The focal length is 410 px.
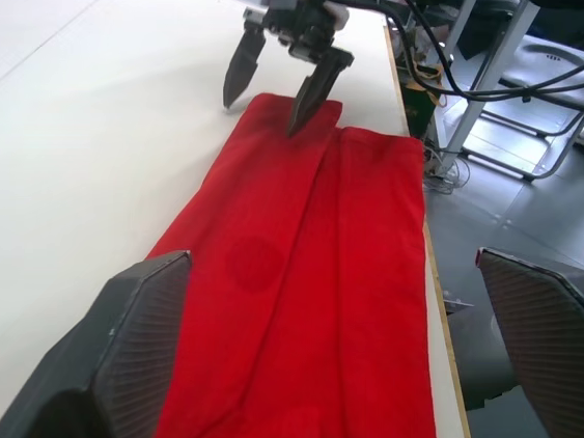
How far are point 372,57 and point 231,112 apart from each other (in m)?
0.230

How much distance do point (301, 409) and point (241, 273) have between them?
0.084 meters

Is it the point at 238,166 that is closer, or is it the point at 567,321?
the point at 567,321

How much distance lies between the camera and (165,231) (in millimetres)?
263

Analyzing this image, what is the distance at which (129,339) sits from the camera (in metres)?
0.063

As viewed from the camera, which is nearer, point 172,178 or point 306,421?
point 306,421

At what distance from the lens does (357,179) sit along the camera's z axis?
12.63 inches

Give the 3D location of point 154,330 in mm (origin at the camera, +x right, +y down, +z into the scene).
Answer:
(-24, 20, 72)

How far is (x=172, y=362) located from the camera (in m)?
0.080

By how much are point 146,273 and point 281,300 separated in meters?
0.165

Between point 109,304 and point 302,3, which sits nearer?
point 109,304

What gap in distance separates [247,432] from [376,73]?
41.4 centimetres

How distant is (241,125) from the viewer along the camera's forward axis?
1.155ft

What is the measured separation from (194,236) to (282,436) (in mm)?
128

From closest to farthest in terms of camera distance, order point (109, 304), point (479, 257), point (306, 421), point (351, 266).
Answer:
point (109, 304)
point (479, 257)
point (306, 421)
point (351, 266)

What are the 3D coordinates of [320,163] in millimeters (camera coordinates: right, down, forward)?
(22, -44, 331)

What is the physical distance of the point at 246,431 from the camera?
18.0 centimetres

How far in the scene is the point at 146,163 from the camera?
12.27 inches

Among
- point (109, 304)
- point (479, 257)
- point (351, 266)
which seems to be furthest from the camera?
point (351, 266)

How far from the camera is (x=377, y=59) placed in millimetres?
507

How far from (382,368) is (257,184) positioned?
15.3cm

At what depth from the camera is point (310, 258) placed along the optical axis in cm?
25.9

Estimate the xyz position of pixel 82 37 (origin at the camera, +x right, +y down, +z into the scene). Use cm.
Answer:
(-23.5, -20.2, 45.8)
